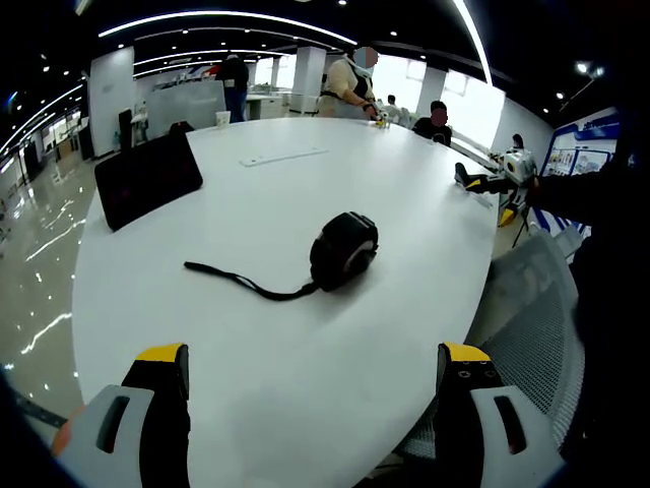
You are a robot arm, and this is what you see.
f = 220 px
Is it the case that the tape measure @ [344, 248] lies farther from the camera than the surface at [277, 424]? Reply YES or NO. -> YES
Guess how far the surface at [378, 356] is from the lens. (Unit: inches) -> 8.2 inches, roughly.
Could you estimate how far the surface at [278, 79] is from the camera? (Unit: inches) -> I'd say 190.6 inches.
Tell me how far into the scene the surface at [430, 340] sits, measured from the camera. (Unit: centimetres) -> The depth is 23.0 centimetres.
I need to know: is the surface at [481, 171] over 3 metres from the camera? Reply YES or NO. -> NO
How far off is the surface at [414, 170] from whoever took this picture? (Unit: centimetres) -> The depth is 71.0 centimetres.
